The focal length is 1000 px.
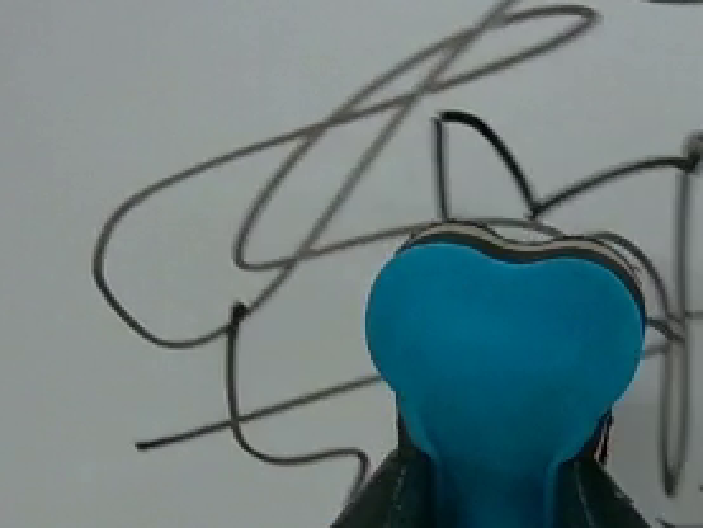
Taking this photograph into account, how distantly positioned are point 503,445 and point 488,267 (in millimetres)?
25

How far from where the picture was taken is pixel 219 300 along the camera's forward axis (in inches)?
8.68

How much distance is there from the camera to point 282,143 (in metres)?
0.203

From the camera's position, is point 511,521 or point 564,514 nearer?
point 564,514

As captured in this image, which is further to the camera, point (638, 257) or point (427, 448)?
point (638, 257)

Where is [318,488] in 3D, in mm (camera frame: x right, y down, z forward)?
(-7, 52, 231)

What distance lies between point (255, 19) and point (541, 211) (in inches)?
2.57

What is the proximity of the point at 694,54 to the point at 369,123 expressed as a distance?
63 mm

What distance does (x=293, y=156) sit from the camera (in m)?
0.203

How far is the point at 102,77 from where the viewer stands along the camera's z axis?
204mm

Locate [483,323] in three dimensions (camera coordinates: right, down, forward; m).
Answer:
(0.018, 0.008, 0.136)

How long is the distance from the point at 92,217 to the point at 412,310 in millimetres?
101

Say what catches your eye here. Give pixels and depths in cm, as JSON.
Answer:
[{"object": "bright-blue eraser", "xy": [503, 341], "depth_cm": 13.6}]

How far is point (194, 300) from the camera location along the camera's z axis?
0.727ft

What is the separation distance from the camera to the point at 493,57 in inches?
7.44

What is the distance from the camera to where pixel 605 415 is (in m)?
0.141

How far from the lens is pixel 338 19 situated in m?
0.193

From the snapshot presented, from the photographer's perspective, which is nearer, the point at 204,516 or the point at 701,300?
the point at 701,300
